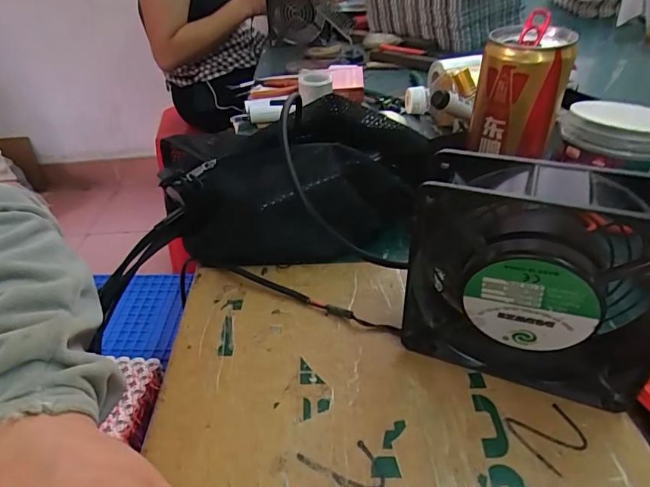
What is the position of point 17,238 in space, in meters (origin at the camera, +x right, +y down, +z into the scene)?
(-0.186, -0.003, 0.255)

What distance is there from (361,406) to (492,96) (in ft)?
0.75

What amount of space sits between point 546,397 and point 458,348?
0.05m

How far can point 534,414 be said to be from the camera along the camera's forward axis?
24.9 centimetres

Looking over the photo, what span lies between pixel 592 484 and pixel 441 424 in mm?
70

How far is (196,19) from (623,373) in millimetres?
1112

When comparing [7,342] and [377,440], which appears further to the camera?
[377,440]

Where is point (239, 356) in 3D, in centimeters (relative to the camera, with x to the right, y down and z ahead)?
(-5.6, 7.3, 28.3)

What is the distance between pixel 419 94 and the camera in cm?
54.3

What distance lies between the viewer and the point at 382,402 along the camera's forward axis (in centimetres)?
25.5

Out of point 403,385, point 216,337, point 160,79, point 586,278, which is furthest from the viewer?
point 160,79

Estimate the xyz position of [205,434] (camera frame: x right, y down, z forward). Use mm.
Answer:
(-66, 106, 241)

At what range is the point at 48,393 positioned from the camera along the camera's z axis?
193 millimetres

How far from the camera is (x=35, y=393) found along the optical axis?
189 millimetres

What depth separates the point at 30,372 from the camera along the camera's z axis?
195mm

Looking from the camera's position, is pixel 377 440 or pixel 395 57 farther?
pixel 395 57

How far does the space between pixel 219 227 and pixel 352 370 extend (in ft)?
0.54

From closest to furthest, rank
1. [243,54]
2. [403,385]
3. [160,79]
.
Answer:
[403,385]
[243,54]
[160,79]

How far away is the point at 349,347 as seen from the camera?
28.7 centimetres

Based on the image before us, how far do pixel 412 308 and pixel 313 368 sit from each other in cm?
7.0

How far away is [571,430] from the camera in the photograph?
0.792 ft

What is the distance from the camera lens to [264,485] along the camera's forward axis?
0.721 feet

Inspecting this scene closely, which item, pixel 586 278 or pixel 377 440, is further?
pixel 377 440
